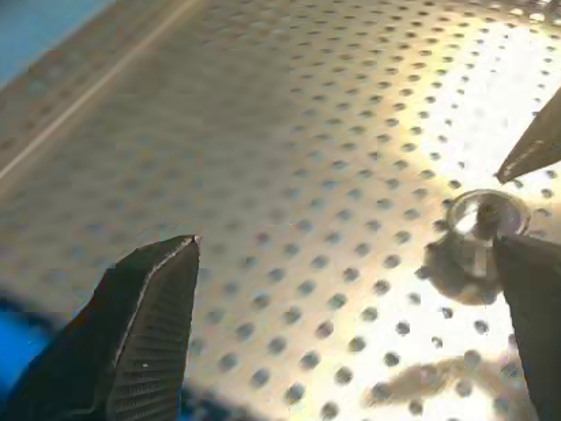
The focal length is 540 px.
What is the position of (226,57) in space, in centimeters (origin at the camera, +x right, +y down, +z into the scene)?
(-3.3, -9.4, 32.9)

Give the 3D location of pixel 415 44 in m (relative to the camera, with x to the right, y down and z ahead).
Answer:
(0.088, -0.108, 0.343)

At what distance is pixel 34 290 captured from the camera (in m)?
0.225

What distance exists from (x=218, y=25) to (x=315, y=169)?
14.0 centimetres

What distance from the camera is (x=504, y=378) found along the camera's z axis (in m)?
0.208

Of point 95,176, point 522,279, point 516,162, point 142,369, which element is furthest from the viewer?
point 95,176

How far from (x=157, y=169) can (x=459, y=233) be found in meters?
0.149

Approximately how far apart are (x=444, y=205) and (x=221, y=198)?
0.110 m

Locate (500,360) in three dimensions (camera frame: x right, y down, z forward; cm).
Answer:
(8.9, 6.1, 21.3)

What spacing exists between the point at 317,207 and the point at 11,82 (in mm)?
167

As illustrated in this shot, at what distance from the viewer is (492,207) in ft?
0.798

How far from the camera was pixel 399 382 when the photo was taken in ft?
0.683

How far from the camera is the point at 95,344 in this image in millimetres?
67

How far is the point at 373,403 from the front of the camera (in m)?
0.202

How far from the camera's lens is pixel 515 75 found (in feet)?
1.069

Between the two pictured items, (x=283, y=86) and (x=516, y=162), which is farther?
(x=283, y=86)

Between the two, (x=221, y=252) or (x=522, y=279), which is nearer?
(x=522, y=279)

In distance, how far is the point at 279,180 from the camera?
0.268 metres

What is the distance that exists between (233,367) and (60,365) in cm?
14.8

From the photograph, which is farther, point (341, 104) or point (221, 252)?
point (341, 104)

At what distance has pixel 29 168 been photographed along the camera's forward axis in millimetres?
269

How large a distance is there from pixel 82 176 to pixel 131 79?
78 millimetres

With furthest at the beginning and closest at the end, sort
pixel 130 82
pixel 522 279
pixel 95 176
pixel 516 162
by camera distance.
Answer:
pixel 130 82
pixel 95 176
pixel 516 162
pixel 522 279
